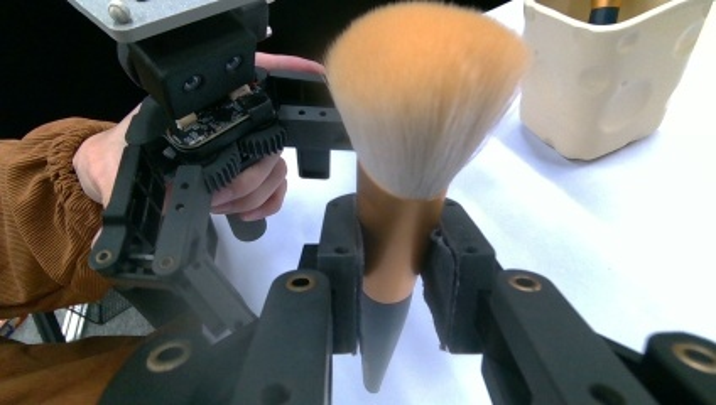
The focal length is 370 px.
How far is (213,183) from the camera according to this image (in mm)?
159

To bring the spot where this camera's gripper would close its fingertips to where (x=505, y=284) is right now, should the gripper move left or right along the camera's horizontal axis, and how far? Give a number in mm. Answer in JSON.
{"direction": "right", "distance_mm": 19}

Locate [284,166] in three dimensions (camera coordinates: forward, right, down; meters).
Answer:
(0.212, -0.042, -0.021)

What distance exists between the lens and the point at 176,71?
13.3 centimetres

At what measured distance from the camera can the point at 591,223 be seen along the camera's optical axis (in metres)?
0.245

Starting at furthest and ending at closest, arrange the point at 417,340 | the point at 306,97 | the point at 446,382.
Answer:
the point at 417,340 → the point at 446,382 → the point at 306,97

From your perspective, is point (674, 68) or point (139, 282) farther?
point (674, 68)

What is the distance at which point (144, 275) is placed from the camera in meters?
0.129

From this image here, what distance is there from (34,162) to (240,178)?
16.3 cm

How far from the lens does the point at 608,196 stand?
0.836ft

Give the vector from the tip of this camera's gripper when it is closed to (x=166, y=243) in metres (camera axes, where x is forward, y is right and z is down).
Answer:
(0.017, -0.076, 0.008)

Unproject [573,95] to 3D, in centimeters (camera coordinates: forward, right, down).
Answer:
(24.1, 14.3, -7.0)

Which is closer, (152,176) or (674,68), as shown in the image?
(152,176)

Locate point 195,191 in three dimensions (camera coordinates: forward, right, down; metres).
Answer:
(0.144, -0.064, -0.004)

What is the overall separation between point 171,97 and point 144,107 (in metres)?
0.039

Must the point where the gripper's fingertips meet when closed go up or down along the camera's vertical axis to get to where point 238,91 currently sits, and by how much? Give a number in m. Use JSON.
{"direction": "up", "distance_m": 0.057}

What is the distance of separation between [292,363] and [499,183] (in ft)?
0.893

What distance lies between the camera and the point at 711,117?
274 millimetres

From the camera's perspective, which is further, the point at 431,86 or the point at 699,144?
the point at 699,144

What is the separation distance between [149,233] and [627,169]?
0.306m

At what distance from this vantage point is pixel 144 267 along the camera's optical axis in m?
0.133

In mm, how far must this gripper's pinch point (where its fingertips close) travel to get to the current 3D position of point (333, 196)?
222

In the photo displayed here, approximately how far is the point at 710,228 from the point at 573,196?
7.4cm

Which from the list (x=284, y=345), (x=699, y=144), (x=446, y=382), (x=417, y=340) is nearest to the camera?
(x=284, y=345)

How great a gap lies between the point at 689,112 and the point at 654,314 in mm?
182

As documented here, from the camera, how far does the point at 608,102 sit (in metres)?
0.235

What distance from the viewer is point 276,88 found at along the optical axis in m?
0.184
